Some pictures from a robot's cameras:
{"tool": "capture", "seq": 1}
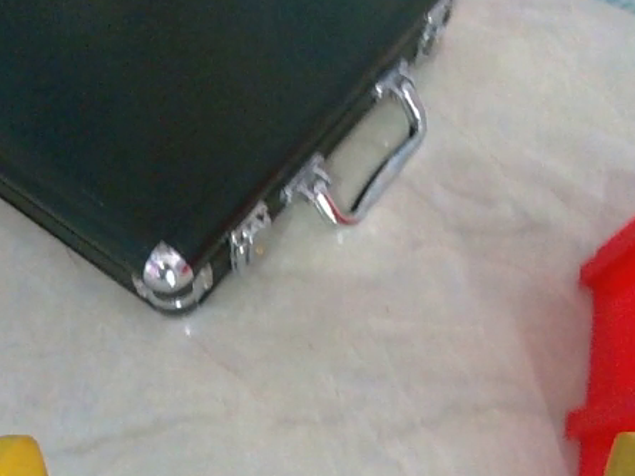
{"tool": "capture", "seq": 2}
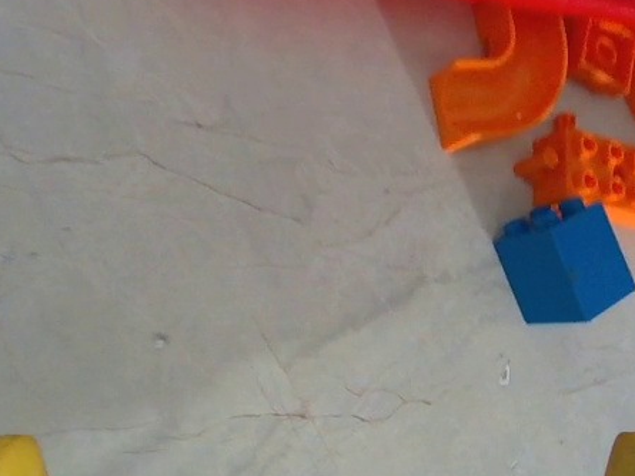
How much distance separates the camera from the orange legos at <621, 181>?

236 millimetres.

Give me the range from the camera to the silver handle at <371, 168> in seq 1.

348 millimetres.

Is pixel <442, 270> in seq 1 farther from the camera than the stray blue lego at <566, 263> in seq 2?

Yep.

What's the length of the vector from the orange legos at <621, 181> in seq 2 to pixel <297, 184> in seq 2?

141 millimetres.

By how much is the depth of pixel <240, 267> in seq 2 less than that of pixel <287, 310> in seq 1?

112 millimetres.

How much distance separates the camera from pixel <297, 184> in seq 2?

201 millimetres.

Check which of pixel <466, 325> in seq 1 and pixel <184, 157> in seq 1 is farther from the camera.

Pixel <466, 325> in seq 1.

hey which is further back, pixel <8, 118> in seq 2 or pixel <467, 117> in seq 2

Pixel <467, 117> in seq 2.

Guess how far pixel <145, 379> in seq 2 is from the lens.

170 millimetres.

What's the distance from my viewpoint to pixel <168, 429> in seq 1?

265 millimetres.

